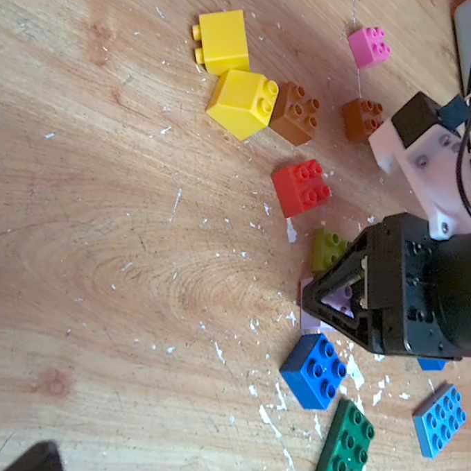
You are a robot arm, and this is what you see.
the blue brick at (312,370) is the destination; in depth from the camera, the pink brick at (367,40) goes closer
Toward the pink brick at (367,40), the blue brick at (312,370) must move in the image in this vertical direction: up.
For the blue brick at (312,370) to be centred across the width of the image, it must move to the left.
